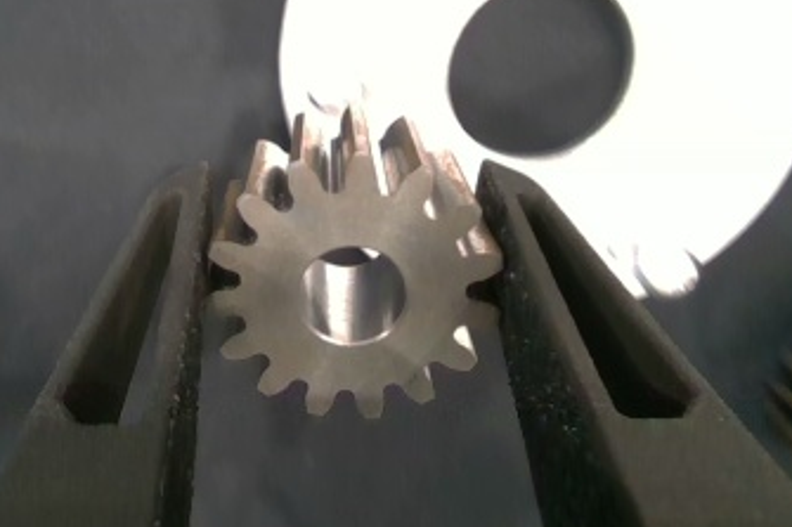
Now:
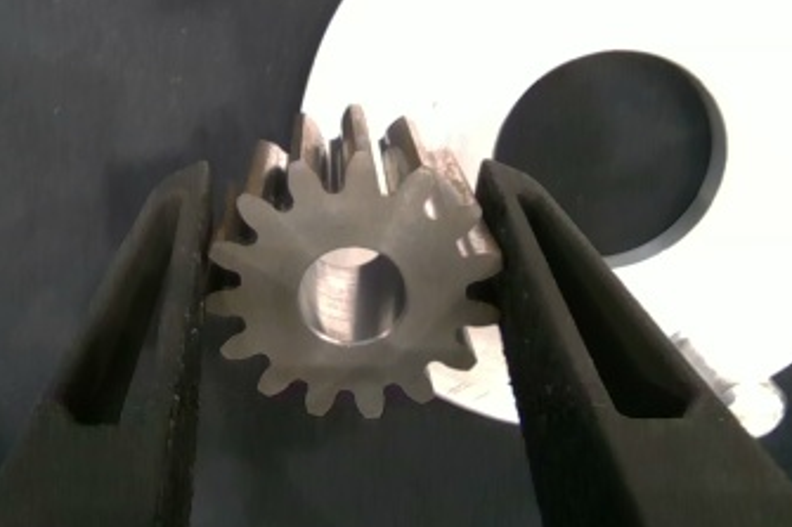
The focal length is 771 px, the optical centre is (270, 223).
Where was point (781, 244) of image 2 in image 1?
[692, 134]
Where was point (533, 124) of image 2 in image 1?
[474, 49]
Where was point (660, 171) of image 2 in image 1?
[587, 76]
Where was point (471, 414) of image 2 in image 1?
hidden
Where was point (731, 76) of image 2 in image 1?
out of view
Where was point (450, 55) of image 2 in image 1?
out of view
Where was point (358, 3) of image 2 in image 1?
out of view
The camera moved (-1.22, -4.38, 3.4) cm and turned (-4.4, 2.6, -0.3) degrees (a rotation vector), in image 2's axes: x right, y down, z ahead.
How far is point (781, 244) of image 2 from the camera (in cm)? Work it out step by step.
In image 1: (692, 134)
Lens distortion: small
With the camera's turn undone = (692, 134) rotated by (4.4, -2.6, 0.3) degrees = (653, 78)
Parallax in y = 78 - 244 = -166 px
Pixels from centre = 78 - 223 = -145 px
Depth = (focal length * move down - pixels from centre * move ahead) / parallax = (771 * (-4.38) - (-145) * 3.4) / (-166) = (-3376.98 - (-493)) / (-166) = -2883.98 / (-166) = 17.4 cm
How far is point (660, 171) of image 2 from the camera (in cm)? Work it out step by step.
In image 1: (587, 76)
Lens distortion: small
With the camera's turn undone = (587, 76) rotated by (4.4, -2.6, 0.3) degrees = (553, 18)
Parallax in y = 18 - 171 = -153 px
Pixels from centre = 18 - 223 = -205 px
Depth = (focal length * move down - pixels from centre * move ahead) / parallax = (771 * (-4.38) - (-205) * 3.4) / (-153) = (-3376.98 - (-697)) / (-153) = -2679.98 / (-153) = 17.5 cm
